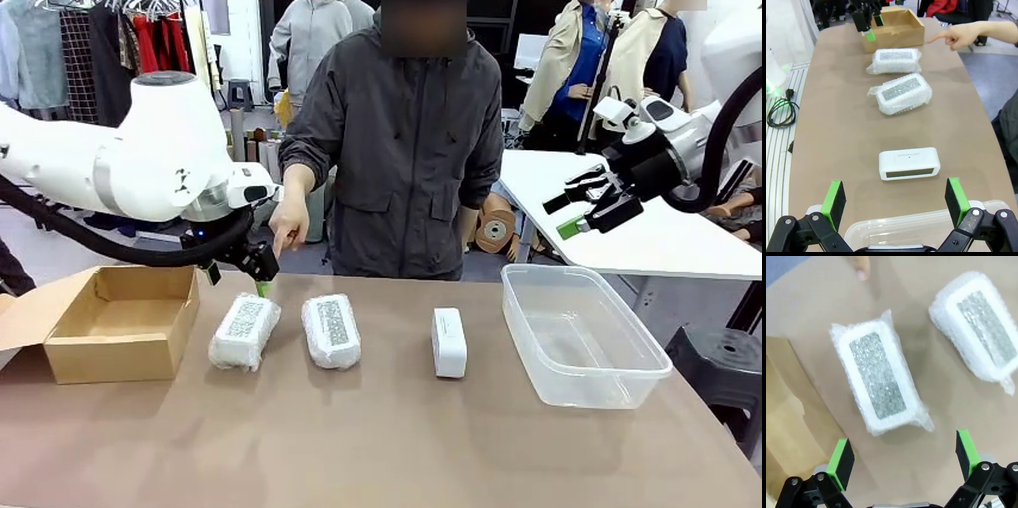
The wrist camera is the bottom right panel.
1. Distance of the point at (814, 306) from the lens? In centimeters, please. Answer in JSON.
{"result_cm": 29.4}
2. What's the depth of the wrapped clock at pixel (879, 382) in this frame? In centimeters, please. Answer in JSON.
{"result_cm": 24.5}
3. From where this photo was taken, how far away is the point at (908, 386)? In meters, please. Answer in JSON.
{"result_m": 0.243}
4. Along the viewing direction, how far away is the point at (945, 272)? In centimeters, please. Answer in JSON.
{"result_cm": 27.2}
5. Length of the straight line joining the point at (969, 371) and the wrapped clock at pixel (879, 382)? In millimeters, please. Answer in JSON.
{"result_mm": 149}
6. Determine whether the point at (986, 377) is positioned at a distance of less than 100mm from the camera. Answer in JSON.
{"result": false}
